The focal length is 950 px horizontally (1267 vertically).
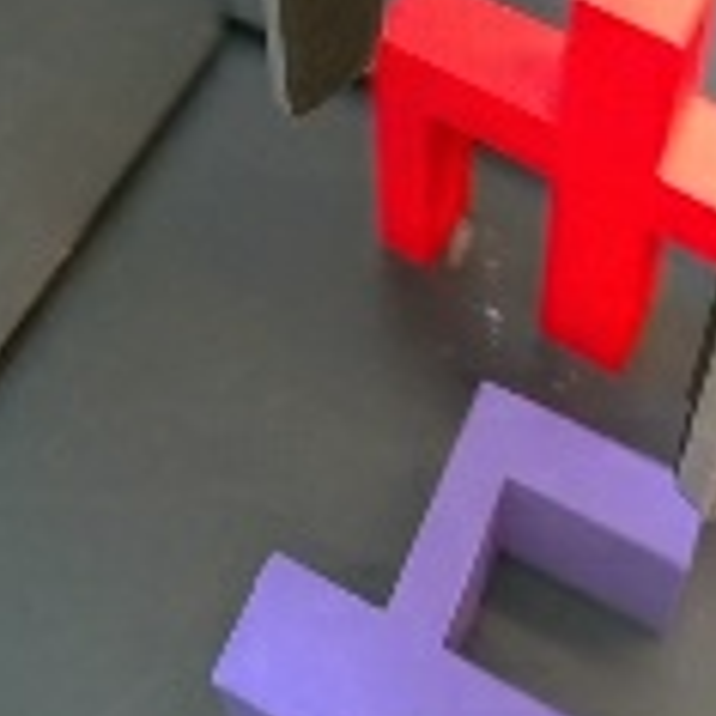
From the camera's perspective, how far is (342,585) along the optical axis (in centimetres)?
28.0

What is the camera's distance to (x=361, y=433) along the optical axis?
0.999ft

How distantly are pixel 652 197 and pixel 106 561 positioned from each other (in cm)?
17.8

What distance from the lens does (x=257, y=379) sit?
1.043ft

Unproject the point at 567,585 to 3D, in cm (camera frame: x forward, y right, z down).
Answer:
(27.4, 6.2, 5.0)

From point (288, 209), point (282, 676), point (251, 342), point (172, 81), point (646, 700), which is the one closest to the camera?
point (282, 676)

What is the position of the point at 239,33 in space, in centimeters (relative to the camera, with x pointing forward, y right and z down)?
(40.4, -4.8, -10.0)

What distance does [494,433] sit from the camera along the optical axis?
265mm

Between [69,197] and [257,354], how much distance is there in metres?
0.08

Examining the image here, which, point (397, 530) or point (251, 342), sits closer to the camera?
point (397, 530)

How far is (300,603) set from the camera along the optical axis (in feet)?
0.80

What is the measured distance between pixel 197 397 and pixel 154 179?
8.1 centimetres

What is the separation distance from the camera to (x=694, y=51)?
24.9 cm

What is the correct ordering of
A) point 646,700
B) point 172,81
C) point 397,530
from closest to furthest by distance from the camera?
1. point 646,700
2. point 397,530
3. point 172,81

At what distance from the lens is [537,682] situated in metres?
0.26

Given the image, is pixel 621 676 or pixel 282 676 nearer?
pixel 282 676

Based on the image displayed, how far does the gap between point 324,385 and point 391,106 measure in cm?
7.1

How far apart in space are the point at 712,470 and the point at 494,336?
0.18 meters

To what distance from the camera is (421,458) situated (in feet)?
0.98

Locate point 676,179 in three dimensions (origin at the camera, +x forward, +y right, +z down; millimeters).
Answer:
(257, 88, -37)

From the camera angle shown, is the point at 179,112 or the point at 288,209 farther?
the point at 179,112

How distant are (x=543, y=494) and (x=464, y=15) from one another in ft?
0.38

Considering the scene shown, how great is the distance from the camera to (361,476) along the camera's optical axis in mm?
297
